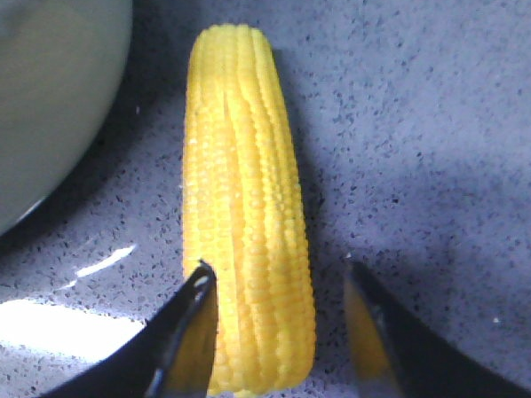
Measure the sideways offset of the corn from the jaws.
14 mm left
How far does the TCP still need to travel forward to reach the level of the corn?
50 mm
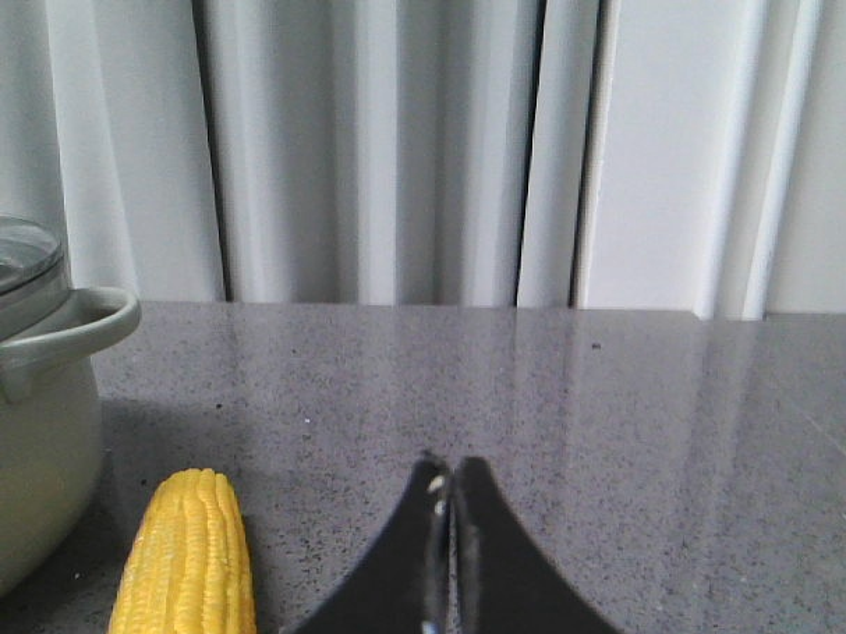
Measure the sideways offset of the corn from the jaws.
91 mm left
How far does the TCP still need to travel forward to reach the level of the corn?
89 mm
